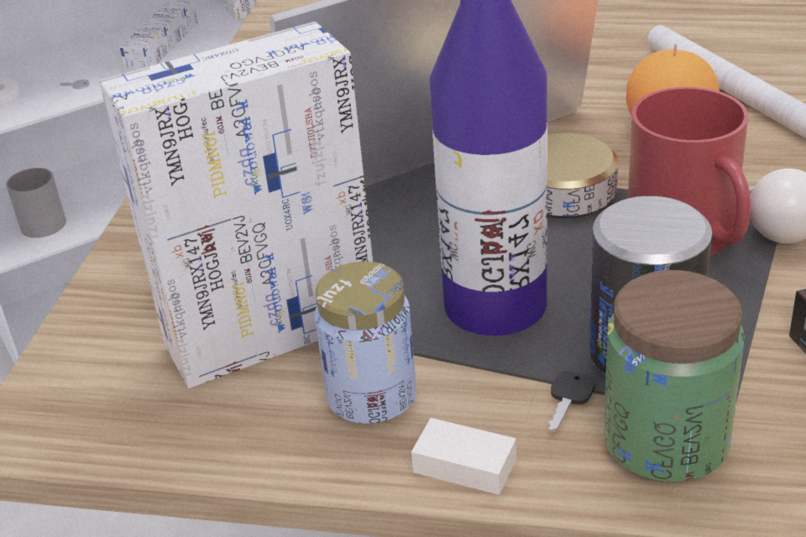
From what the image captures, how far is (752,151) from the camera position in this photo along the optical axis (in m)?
1.018

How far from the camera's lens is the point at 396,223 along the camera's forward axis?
0.963 metres

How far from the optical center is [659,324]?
2.179 ft

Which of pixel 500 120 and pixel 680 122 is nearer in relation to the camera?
pixel 500 120

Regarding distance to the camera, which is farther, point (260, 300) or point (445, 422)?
point (260, 300)

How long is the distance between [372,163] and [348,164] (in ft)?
0.717

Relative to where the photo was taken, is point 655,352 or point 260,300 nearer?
point 655,352

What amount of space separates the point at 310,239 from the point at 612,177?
0.919 feet

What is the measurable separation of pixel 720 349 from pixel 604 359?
0.134 m

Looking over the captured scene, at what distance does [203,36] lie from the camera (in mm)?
1977

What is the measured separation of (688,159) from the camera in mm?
845

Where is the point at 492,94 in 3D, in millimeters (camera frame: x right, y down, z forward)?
(55, -108, 727)

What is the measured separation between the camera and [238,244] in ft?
2.533

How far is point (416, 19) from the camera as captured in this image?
91.8cm

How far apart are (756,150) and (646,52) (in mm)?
211

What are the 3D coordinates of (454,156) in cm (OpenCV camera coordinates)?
(3.3, -7.3, 76.1)

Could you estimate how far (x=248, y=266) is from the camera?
785 mm
